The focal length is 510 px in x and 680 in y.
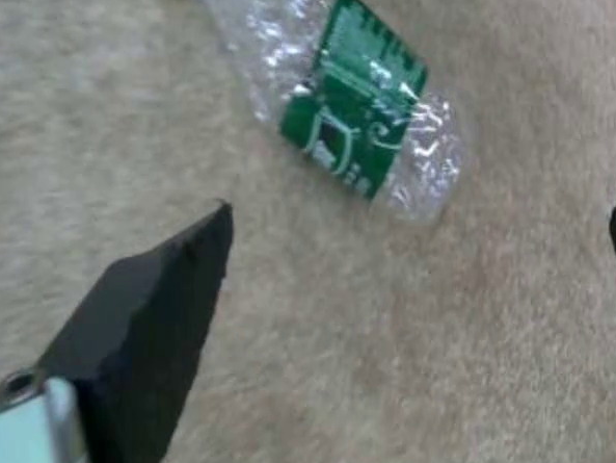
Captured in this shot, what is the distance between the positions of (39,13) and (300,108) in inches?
5.09

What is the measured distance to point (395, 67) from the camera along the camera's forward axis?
22.8 centimetres

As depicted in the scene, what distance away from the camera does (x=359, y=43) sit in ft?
0.740

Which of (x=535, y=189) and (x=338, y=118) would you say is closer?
(x=338, y=118)

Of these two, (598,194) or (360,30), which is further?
(598,194)

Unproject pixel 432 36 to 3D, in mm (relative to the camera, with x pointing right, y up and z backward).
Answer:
(84, 99, -330)

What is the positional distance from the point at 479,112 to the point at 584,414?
0.154 meters

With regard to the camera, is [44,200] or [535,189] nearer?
[44,200]

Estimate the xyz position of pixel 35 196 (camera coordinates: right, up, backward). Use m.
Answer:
(-0.111, 0.011, -0.226)

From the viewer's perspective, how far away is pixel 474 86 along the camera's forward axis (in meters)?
0.326

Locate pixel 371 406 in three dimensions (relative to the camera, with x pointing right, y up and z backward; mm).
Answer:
(30, -61, -233)

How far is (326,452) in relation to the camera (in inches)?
8.69

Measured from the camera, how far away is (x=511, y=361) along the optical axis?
0.263 meters

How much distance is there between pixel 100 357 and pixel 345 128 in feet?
0.539

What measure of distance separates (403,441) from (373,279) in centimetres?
6.2

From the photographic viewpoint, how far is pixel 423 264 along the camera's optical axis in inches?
10.55

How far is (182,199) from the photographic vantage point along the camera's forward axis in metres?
0.244

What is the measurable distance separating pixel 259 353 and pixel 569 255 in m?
0.206

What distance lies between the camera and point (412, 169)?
287 millimetres

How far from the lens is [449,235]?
280 mm

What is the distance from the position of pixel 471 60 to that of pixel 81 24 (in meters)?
0.234
